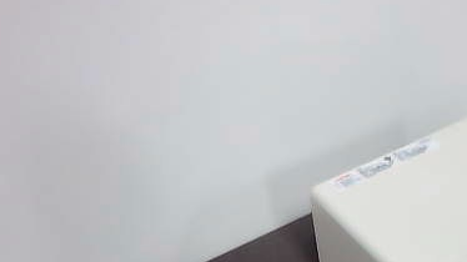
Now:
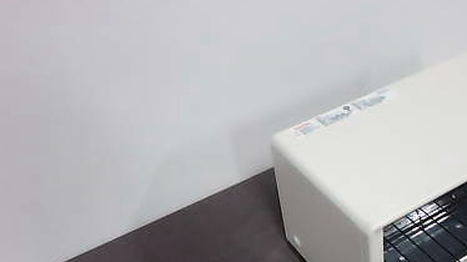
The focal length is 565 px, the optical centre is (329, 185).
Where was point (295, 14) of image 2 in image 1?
[333, 63]
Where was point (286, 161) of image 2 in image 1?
[327, 214]
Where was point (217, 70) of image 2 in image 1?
[255, 119]
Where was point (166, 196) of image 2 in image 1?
[201, 245]
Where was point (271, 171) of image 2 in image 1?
[308, 219]
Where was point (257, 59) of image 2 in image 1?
[295, 107]
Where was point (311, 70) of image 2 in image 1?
[348, 117]
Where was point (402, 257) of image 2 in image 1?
out of view
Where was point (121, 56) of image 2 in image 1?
[162, 108]
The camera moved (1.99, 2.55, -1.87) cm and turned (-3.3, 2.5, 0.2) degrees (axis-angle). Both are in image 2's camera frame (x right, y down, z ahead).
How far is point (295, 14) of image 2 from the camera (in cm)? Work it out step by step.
In image 1: (333, 63)
Lens distortion: small
With the camera's turn undone = (333, 63) rotated by (3.3, -2.5, -0.2) degrees = (308, 28)
Parallax in y = 28 - 14 = 14 px
Pixels from centre = 28 - 185 = -157 px
Depth = (focal length * move down - pixels from centre * move ahead) / parallax = (565 * 2.55 - (-157) * (-1.87)) / 14 = (1440.75 - 293.59) / 14 = 1147.16 / 14 = 81.9 cm
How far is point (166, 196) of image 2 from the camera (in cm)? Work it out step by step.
In image 1: (201, 245)
Lens distortion: small
With the camera's turn undone = (201, 245) rotated by (3.3, -2.5, -0.2) degrees = (176, 213)
Parallax in y = 213 - 196 = 17 px
Pixels from centre = 213 - 185 = 28 px
Depth = (focal length * move down - pixels from centre * move ahead) / parallax = (565 * 2.55 - 28 * (-1.87)) / 17 = (1440.75 - (-52.36)) / 17 = 1493.11 / 17 = 87.8 cm
